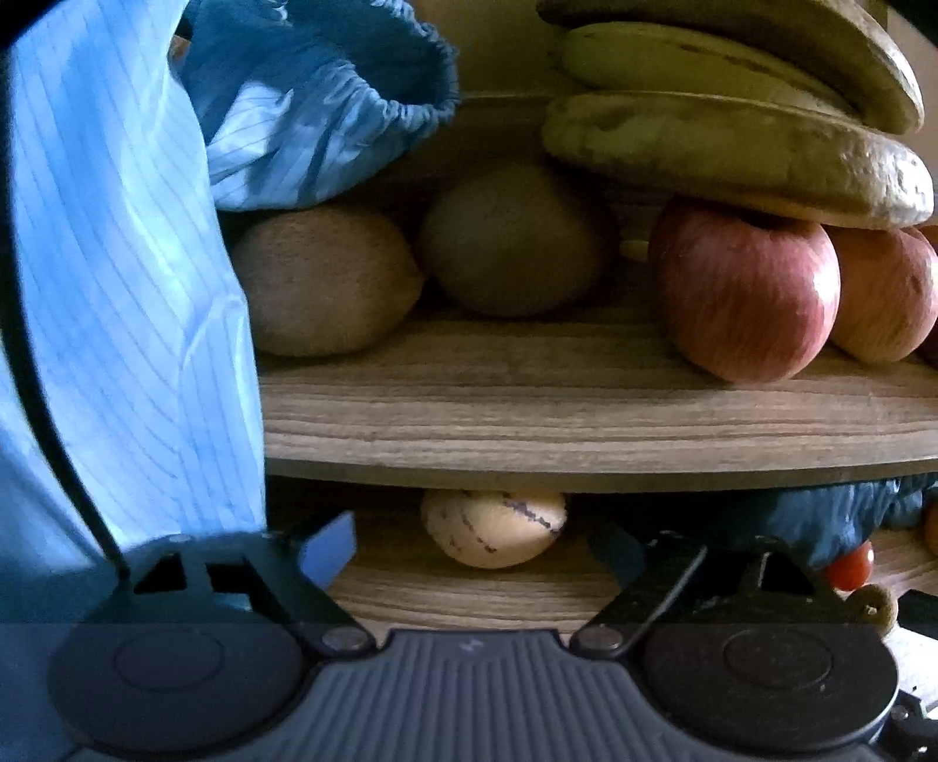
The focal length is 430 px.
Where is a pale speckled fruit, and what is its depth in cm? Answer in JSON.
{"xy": [486, 530], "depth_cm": 13.2}
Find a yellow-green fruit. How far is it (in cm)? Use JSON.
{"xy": [617, 54], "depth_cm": 8.7}
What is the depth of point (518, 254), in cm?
12.0
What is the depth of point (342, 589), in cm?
15.6
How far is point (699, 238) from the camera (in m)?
0.09
